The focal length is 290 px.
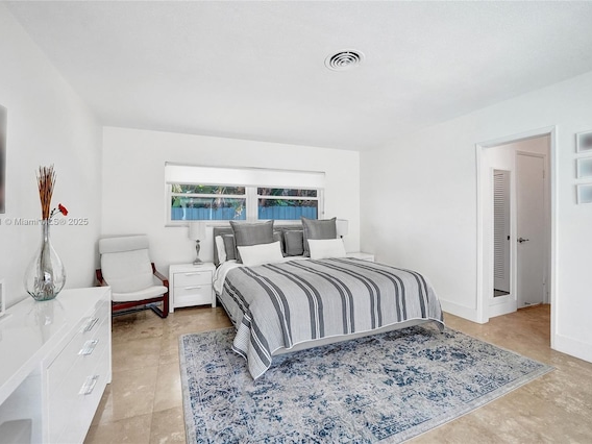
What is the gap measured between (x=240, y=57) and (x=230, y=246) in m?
2.48

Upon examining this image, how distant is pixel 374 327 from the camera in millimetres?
2690

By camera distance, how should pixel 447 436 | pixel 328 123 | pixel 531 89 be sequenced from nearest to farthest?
pixel 447 436 < pixel 531 89 < pixel 328 123

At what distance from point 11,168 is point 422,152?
4412 mm

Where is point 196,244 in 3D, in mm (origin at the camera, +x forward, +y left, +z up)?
(4341, 1537, -342)

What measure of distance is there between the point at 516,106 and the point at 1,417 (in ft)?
14.5

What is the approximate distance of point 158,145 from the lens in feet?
13.7

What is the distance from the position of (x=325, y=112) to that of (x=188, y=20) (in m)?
1.91

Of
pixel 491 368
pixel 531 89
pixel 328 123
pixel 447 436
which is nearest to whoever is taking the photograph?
pixel 447 436

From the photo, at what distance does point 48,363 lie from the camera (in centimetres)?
111

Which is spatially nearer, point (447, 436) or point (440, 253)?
point (447, 436)

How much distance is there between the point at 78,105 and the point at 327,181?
3777 millimetres

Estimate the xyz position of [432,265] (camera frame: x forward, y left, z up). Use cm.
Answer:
(407, -190, -61)

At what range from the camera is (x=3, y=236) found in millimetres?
1599

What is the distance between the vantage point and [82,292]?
190 cm

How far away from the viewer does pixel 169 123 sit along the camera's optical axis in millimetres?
3784

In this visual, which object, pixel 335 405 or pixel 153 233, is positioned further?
pixel 153 233

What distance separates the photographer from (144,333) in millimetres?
3053

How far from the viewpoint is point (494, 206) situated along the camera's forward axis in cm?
418

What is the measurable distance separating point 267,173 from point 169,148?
1.57 m

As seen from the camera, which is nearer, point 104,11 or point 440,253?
point 104,11

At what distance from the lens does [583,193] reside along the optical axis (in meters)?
2.63

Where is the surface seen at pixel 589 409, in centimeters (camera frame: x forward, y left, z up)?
(194, -193, -123)
